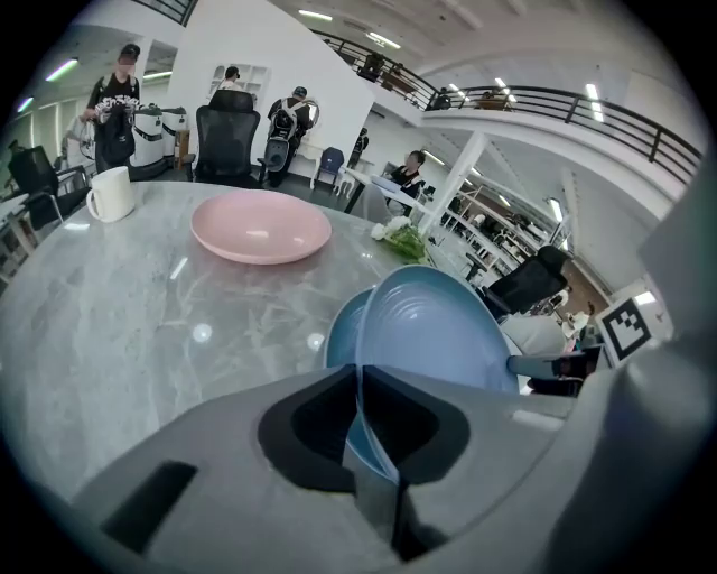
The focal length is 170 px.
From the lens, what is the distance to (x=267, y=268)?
0.234 m

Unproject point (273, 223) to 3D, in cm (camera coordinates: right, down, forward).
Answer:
(-17.3, -12.1, 31.9)

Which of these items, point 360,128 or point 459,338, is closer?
point 459,338

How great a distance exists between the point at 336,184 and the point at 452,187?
87.87 inches

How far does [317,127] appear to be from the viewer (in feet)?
7.771

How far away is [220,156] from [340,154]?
2420mm

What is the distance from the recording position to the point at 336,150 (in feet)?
8.829

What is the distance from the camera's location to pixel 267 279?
22.1cm

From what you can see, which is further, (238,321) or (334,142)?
(334,142)

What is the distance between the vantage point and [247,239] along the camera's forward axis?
265 millimetres

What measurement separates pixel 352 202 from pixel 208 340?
1.529 m

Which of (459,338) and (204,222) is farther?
(204,222)

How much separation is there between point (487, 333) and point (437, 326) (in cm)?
7.8

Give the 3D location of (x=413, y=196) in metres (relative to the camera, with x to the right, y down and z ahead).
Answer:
(0.726, -1.105, 1.998)

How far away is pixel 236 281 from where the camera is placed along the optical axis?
19.8 cm

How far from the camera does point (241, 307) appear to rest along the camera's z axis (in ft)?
0.582

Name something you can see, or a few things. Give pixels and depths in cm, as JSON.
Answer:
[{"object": "held plate", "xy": [433, 326], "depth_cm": 16.3}, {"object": "pink plate", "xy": [261, 228], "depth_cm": 29.9}]

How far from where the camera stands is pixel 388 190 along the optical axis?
115.6 centimetres
